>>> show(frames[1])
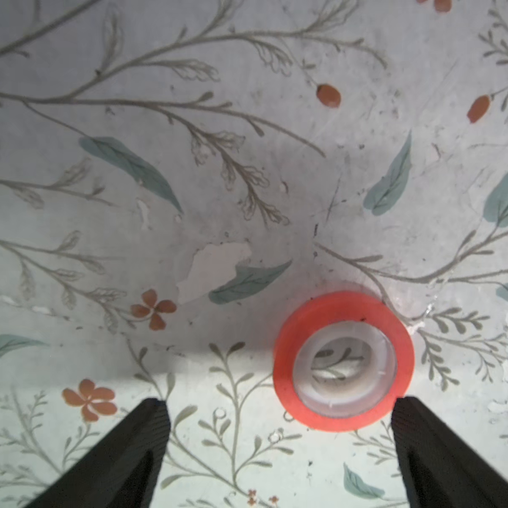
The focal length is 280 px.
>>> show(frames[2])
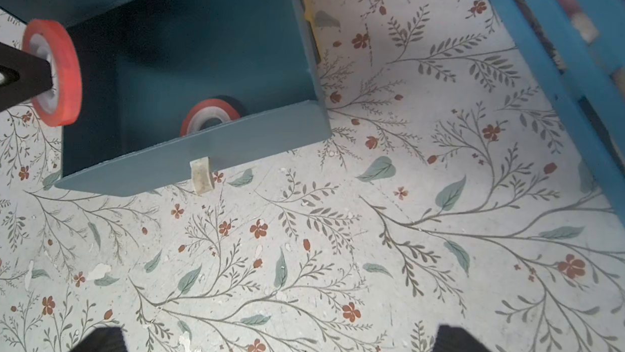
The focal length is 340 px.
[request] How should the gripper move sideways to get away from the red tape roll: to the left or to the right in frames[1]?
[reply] left
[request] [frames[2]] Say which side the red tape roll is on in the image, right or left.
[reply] left
